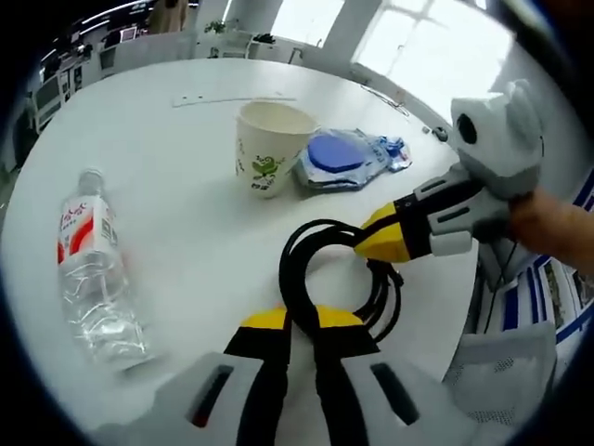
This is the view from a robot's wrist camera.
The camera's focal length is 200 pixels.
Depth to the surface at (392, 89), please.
The surface at (392, 89) has a depth from the camera of 183.1 cm.
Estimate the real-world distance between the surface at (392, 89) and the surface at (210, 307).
A straight line from the surface at (392, 89) to the surface at (210, 307) would be 267.4 cm long.
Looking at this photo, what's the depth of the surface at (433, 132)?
The surface at (433, 132) is at a depth of 117.8 cm.
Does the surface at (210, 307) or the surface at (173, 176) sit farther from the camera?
Of the two, the surface at (210, 307) and the surface at (173, 176), the farther is the surface at (173, 176).
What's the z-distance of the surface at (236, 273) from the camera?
Seen from the camera, the surface at (236, 273) lies at a depth of 14.4 cm.
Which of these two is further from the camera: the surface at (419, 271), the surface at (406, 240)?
In terms of distance to the camera, between the surface at (419, 271) and the surface at (406, 240) the larger belongs to the surface at (419, 271).
